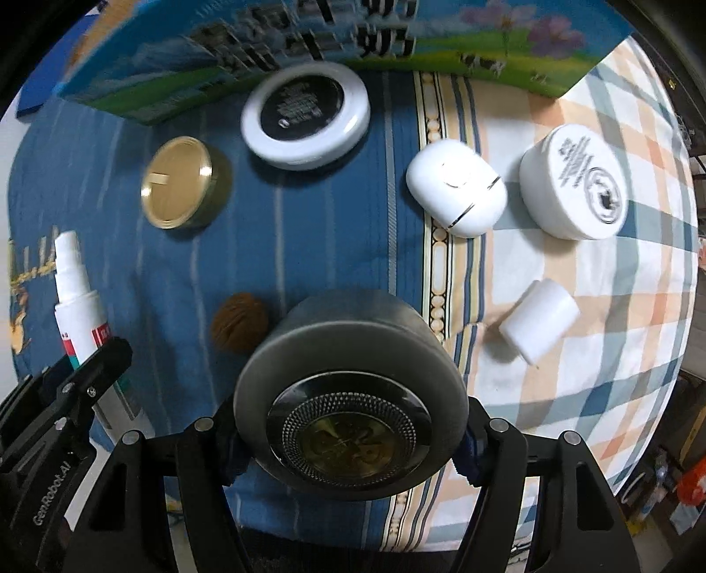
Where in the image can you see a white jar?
[573, 185]

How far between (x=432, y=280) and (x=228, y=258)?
0.513 feet

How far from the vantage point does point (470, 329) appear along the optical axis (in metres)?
0.184

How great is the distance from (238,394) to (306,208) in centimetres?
14.5

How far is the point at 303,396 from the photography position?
0.073 meters

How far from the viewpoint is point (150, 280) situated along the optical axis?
0.217m

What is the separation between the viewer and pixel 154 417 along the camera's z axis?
9.93 inches

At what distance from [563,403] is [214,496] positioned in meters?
0.273

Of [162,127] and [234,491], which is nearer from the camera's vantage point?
[162,127]

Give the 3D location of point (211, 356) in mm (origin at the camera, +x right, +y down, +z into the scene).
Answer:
(-126, 52, 220)

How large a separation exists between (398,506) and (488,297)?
0.222 metres

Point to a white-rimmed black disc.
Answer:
(305,115)

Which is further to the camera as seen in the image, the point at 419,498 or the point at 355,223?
the point at 419,498

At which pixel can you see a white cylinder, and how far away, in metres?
[538, 319], 0.150 metres

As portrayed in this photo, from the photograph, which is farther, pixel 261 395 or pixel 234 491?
pixel 234 491

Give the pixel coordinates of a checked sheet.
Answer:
[608, 352]

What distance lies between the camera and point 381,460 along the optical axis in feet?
0.253

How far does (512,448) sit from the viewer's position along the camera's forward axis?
0.061 m

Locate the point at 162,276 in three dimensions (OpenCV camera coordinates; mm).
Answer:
(-179, -22, 214)

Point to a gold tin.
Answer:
[181,183]

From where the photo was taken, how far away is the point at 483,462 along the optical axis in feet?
0.209

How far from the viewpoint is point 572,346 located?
0.173 meters

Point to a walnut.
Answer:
(240, 329)
